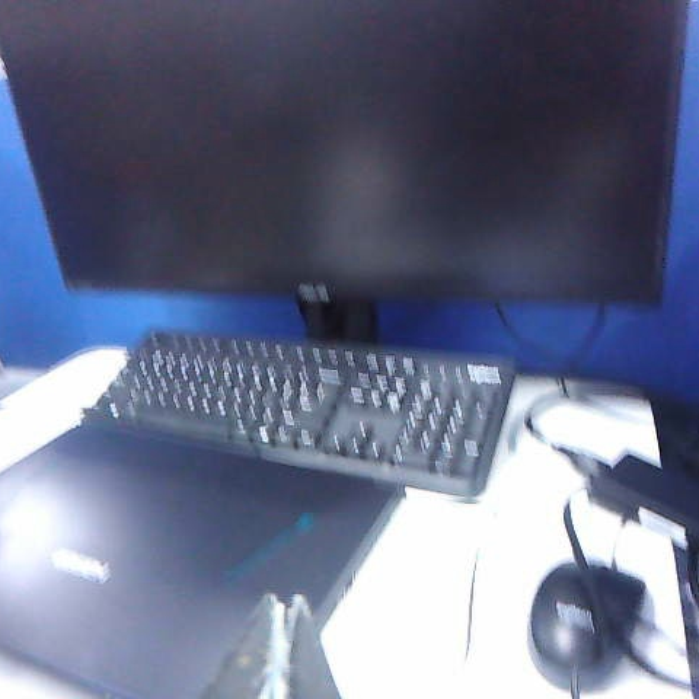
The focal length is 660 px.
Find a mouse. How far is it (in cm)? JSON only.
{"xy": [571, 647], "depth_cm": 36.8}
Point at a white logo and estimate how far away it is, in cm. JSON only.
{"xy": [69, 561], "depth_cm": 47.5}
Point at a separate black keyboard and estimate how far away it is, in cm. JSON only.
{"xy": [412, 418], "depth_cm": 60.1}
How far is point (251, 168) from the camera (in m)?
0.614
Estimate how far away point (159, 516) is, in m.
0.516
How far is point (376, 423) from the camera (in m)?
0.607
